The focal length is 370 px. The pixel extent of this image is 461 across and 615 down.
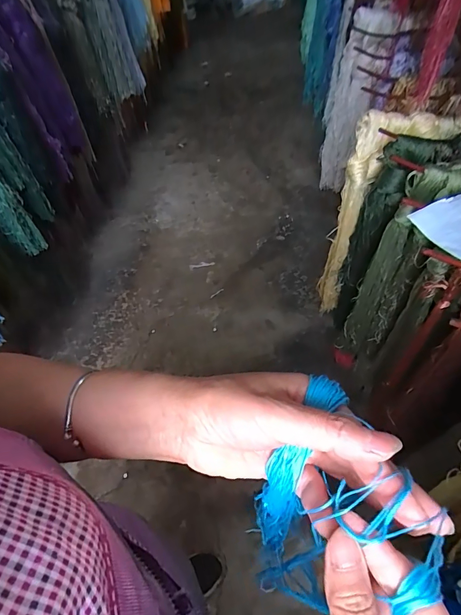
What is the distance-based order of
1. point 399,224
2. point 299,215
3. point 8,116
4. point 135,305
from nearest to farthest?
point 399,224 < point 8,116 < point 135,305 < point 299,215

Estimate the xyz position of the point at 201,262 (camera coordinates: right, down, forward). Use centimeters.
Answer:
(-13.9, -21.7, 178.3)

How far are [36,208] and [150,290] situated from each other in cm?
60.1

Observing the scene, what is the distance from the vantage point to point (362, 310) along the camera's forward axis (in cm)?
81.4

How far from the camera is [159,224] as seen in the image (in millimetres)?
1987

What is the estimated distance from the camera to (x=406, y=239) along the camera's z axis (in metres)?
0.633

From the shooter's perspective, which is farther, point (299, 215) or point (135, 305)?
point (299, 215)

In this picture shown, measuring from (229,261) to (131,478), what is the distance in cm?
98.0

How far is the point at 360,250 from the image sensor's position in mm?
782

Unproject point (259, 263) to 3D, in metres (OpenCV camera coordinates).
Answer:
(0.132, -0.203, 1.702)

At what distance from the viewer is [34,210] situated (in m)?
1.195

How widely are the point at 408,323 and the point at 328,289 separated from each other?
30.2cm

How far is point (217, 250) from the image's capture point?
71.18 inches

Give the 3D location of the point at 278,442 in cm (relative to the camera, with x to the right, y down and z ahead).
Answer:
(2.7, 7.5, 21.2)

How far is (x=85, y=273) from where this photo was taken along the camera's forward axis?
1.831 meters

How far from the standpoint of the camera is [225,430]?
0.222 metres

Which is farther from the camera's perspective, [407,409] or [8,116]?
[8,116]

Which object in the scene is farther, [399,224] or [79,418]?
[399,224]

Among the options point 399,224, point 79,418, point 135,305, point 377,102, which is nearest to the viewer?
point 79,418

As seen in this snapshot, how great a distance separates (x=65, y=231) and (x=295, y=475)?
1.446m

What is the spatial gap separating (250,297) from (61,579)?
150.5cm

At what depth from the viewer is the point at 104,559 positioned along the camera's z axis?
0.202 meters

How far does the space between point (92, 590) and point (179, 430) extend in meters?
0.087
